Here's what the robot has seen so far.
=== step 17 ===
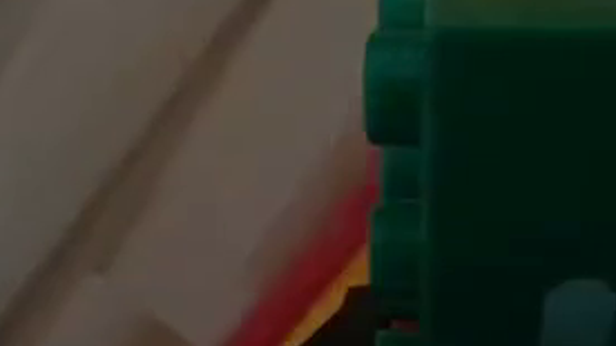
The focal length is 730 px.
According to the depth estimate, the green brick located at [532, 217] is 5.7 cm from the camera.
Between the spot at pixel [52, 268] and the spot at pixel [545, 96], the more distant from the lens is the spot at pixel [52, 268].
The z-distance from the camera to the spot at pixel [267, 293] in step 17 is 25.8 cm.
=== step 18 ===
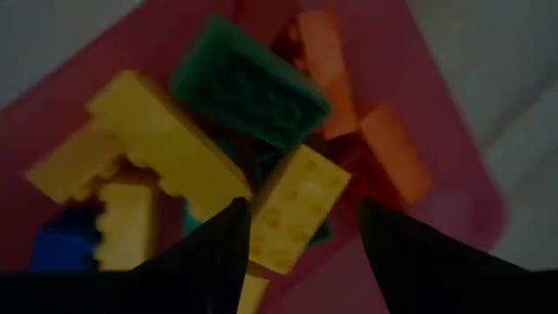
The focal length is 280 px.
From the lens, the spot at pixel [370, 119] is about 14.8 cm away.
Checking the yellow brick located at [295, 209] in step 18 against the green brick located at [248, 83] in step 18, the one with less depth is the green brick.
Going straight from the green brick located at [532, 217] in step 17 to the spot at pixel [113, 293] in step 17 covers 23.3 cm.
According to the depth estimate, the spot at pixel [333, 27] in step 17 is 25.0 cm from the camera.
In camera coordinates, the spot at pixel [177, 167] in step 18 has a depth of 10.8 cm.
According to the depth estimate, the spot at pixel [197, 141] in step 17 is 26.1 cm from the camera.
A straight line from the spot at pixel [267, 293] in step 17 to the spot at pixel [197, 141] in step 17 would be 5.8 cm long.
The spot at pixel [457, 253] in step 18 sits 6.3 cm from the camera.
